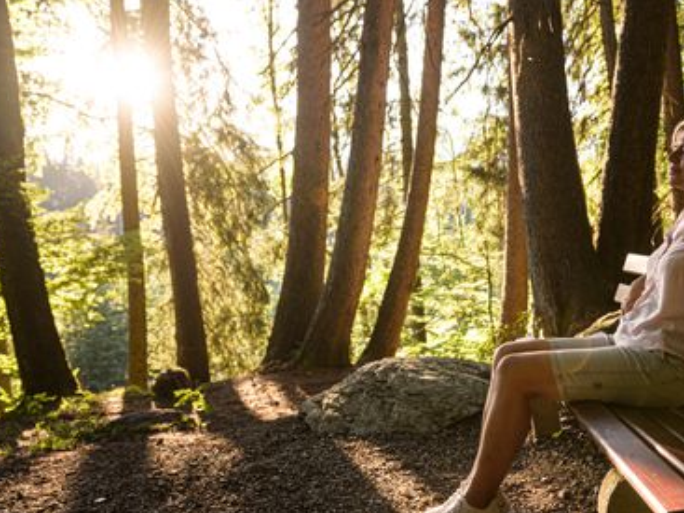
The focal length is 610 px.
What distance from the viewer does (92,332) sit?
1587 inches

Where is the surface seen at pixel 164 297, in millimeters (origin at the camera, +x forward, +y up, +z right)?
(13327, -859, -3603)

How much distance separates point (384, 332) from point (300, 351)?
44.4 inches

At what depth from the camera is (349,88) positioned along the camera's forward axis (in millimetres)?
11832

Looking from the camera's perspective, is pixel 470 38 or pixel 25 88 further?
pixel 25 88

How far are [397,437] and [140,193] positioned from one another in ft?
32.5

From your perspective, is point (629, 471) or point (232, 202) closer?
point (629, 471)

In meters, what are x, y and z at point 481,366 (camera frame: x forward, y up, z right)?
(4.72, -0.87, 1.10)

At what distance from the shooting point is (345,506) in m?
3.05

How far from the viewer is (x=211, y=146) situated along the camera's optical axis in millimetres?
10955

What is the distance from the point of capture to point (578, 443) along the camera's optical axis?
11.0ft

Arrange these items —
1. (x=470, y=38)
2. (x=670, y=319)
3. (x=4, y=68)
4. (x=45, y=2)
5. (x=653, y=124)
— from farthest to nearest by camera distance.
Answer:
(x=45, y=2)
(x=470, y=38)
(x=4, y=68)
(x=653, y=124)
(x=670, y=319)

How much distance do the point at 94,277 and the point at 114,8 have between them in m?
4.16

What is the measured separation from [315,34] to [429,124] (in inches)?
70.7

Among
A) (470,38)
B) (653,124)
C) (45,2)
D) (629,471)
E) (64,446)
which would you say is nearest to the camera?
(629,471)

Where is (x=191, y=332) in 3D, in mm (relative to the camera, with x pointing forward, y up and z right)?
(8235, -990, -1908)

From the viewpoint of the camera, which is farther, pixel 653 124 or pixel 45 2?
pixel 45 2

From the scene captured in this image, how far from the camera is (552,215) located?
412 centimetres

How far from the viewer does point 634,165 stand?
3.96 meters

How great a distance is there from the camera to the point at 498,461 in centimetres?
229

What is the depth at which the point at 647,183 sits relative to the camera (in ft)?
13.1

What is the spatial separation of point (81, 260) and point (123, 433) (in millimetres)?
4381

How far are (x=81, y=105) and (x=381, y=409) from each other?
963 centimetres
